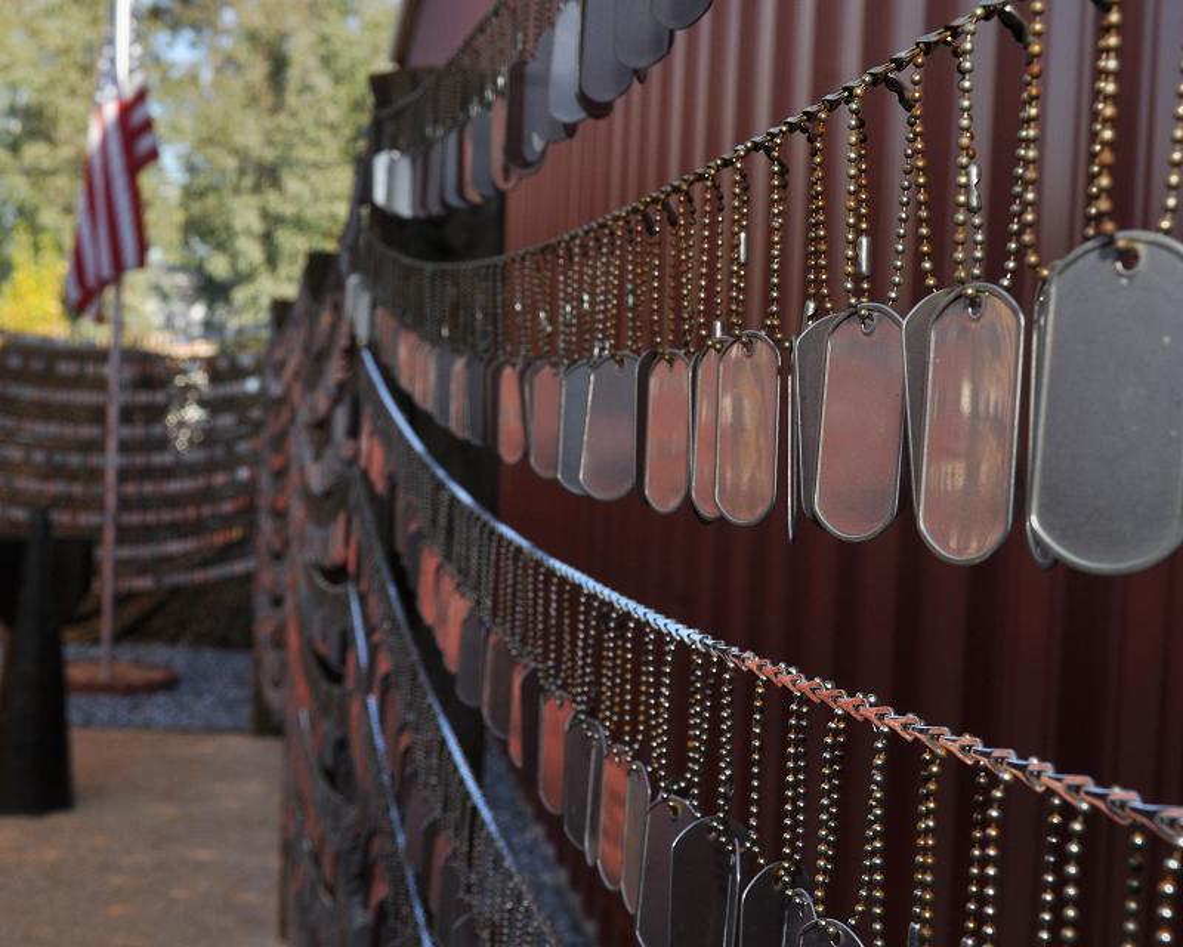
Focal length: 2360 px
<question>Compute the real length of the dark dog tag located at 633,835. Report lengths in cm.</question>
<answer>Roughly 4.5 cm</answer>
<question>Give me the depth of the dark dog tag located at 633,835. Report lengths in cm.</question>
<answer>Roughly 70.1 cm</answer>
